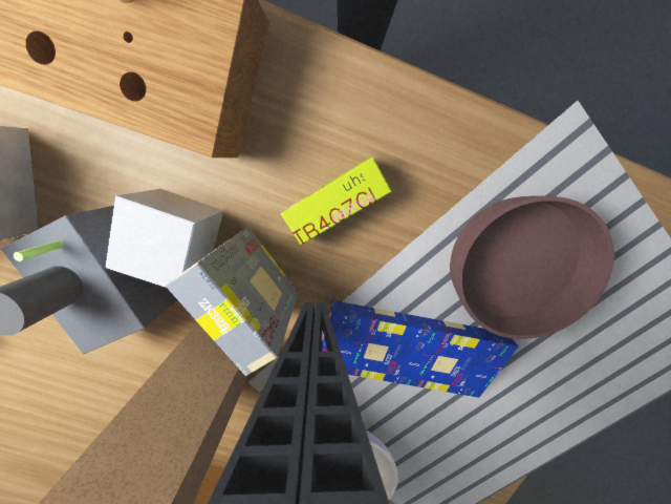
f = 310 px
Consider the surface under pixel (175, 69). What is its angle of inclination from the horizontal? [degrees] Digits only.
0
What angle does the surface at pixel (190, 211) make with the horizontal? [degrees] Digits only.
90
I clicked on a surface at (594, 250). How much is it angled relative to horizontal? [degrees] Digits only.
83
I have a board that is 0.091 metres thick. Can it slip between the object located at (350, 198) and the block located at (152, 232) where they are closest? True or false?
False.
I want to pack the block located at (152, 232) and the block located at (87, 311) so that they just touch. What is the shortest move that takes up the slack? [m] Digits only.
0.004
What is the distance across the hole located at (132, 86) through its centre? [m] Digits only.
0.015
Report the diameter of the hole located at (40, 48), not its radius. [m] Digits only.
0.016
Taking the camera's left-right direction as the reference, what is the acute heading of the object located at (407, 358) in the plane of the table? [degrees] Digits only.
11
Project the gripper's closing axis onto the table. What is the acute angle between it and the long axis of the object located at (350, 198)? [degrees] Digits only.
29
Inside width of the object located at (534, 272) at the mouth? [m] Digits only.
0.100
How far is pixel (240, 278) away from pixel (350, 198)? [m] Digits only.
0.087
